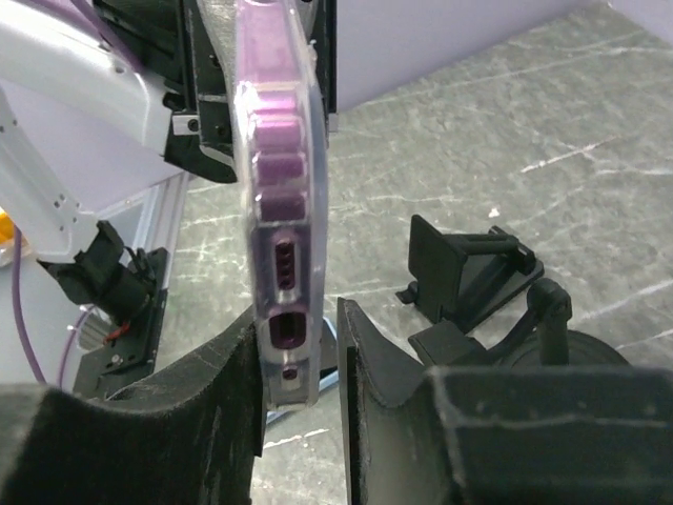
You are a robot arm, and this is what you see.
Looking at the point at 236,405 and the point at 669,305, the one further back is the point at 669,305.
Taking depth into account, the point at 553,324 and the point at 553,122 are thirty-seven centimetres apart.
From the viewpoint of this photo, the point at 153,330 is fifty-eight centimetres away.
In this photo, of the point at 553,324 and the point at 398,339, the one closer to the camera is the point at 553,324.
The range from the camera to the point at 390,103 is seventy centimetres.
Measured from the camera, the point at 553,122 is fifty-four centimetres away.
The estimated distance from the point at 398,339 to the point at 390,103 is forty-one centimetres.
